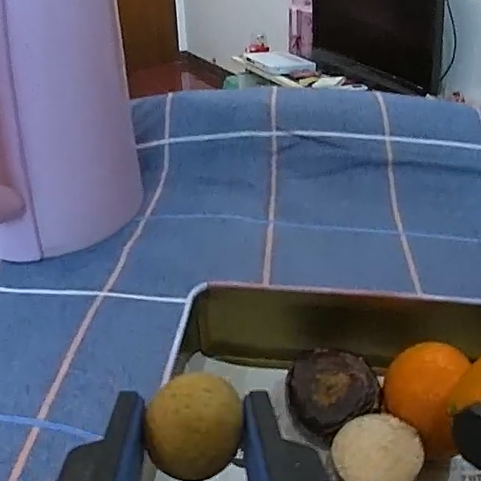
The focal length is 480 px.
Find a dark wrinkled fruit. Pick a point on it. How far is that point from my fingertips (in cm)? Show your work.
Where the fingertips would meet: at (191, 410), depth ≈ 13.1 cm
Dark wrinkled fruit: at (333, 393), depth ≈ 17.3 cm
Forward = object depth − fingertip depth = 17.3 − 13.1 = 4.2 cm
Right of the fingertips ≈ 5.4 cm
Down from the fingertips ≈ 0.6 cm
Straight-line distance = √(forward² + right² + down²) = √(4.2² + 5.4² + 0.6²) = 6.9 cm
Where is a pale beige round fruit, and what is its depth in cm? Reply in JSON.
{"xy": [379, 455], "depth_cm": 14.3}
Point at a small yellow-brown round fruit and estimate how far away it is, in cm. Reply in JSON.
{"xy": [193, 436], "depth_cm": 10.4}
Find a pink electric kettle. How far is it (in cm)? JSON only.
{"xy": [27, 87], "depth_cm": 23.8}
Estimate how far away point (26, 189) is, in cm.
27.0
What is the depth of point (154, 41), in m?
3.865
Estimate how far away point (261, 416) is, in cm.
10.4
